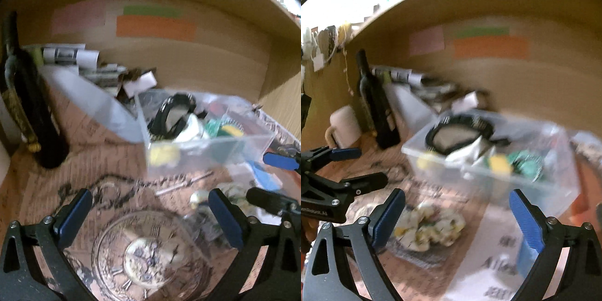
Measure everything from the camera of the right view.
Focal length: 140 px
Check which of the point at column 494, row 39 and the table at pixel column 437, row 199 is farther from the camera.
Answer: the point at column 494, row 39
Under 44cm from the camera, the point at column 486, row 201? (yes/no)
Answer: yes
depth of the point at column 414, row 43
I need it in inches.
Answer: 14.7in
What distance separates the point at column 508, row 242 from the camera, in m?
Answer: 0.144m
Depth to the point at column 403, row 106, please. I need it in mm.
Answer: 338mm
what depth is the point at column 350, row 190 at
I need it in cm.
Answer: 10.3cm
